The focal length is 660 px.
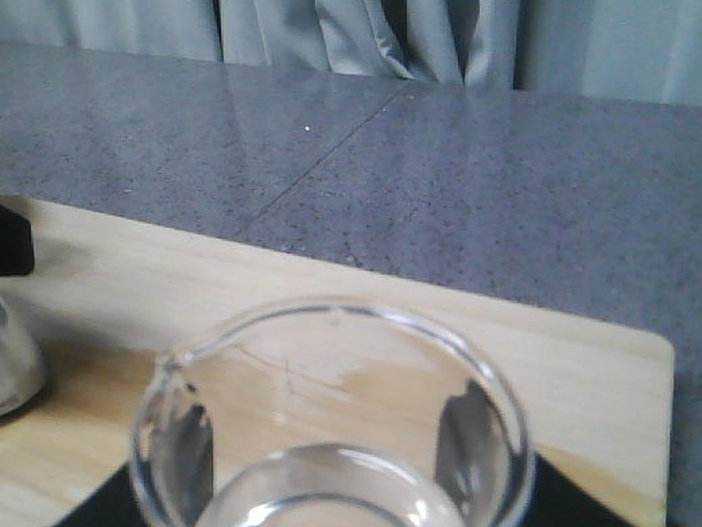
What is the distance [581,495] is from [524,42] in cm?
52.9

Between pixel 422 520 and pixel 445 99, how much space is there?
1.528 ft

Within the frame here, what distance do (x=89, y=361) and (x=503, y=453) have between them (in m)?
0.193

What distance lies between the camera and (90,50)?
0.718 meters

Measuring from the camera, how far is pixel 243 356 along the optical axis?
0.346 ft

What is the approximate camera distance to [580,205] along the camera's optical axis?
0.378 m

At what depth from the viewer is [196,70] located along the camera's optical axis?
2.084ft

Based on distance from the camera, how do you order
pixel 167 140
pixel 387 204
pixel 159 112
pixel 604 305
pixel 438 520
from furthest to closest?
pixel 159 112
pixel 167 140
pixel 387 204
pixel 604 305
pixel 438 520

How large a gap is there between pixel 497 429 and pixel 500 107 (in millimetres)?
457

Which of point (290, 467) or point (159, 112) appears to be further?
point (159, 112)

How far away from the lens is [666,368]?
234 millimetres

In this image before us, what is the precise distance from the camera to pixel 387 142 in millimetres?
467

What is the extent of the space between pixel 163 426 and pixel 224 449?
0.019 metres

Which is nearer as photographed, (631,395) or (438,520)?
(438,520)

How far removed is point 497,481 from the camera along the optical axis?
0.087 m

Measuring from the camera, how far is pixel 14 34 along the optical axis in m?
0.754

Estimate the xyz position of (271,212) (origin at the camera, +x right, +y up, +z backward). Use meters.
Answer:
(-0.046, 0.030, -0.382)

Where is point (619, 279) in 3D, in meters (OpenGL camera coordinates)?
(0.125, -0.008, -0.314)

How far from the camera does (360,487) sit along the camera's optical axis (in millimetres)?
118

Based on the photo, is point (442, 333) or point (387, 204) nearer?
point (442, 333)

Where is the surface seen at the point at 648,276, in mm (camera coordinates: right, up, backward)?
(139, -6, -316)

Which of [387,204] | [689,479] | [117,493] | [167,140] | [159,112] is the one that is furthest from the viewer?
[159,112]
